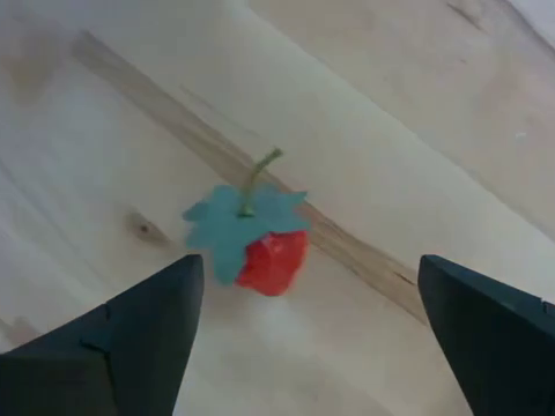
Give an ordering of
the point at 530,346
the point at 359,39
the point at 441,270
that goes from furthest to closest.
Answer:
the point at 359,39
the point at 441,270
the point at 530,346

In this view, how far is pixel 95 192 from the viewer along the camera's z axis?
160 mm

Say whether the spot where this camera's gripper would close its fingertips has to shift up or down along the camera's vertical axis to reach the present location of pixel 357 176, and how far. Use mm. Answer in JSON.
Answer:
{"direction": "up", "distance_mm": 31}

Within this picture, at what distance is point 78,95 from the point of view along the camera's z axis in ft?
0.520

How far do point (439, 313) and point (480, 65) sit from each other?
103 millimetres

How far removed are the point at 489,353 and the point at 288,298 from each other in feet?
0.290

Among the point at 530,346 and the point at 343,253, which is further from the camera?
the point at 343,253

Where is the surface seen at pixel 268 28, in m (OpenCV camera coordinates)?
(-0.003, -0.072, 0.150)

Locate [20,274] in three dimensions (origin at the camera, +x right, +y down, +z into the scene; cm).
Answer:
(-11.2, 2.9, 16.5)

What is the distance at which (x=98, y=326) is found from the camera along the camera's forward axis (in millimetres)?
64

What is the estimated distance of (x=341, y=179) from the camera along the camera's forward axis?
0.150 metres

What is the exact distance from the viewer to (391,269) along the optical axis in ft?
0.492

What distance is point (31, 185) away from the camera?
0.532 feet

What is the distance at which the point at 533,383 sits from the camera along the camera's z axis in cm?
6.5

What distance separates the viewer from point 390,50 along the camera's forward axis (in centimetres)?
14.6

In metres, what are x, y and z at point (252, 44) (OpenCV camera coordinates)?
(-0.010, -0.066, 0.151)

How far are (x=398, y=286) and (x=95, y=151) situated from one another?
137 mm

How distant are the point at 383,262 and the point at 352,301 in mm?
20

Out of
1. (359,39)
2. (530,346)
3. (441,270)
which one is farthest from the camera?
(359,39)

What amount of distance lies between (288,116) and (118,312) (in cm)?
10.4

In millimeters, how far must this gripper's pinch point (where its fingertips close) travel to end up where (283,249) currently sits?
27

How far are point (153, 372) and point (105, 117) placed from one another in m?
0.120

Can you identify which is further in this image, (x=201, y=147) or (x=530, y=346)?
(x=201, y=147)

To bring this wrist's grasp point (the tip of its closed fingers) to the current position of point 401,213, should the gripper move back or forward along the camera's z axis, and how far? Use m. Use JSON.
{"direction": "forward", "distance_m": 0.040}

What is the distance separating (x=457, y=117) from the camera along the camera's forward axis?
0.476ft

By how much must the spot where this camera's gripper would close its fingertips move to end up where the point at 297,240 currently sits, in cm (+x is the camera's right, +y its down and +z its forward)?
(-0.6, -0.7, 2.6)
